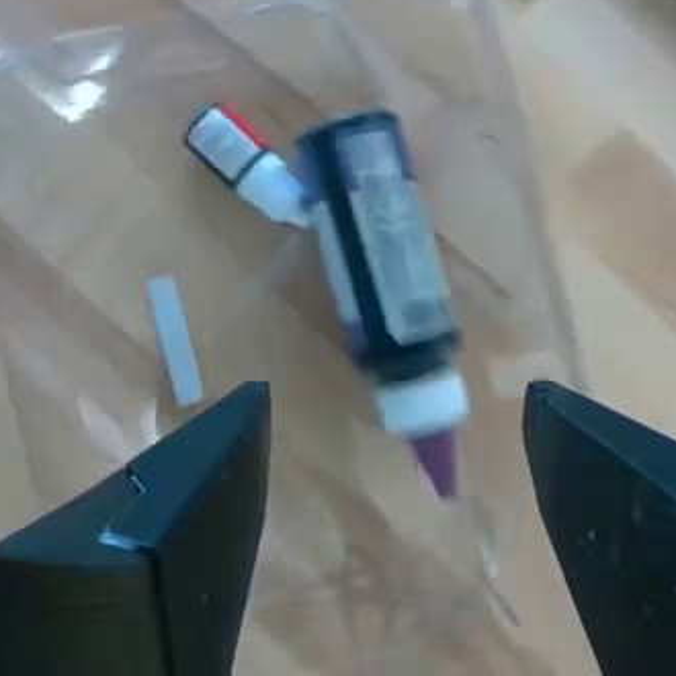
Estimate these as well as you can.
Using the camera on my hand, how far up or down is the labelled bottle at x=367, y=214 from where I point in cm?
up: 1.3 centimetres
Checking: how far is the labelled bottle at x=367, y=214 from my camera right now in cm?
approximately 19.1 centimetres
distance left right from fingers to the labelled bottle at x=367, y=214 in cm?
left: 0.6 centimetres
how much to nudge the hand left or right for the white cap at x=423, y=406
Give it in cm.
right: 1.1 centimetres
If the end effector travels 10 centimetres straight along where it's pointed, does it stop short of the white cap at x=423, y=406?
no
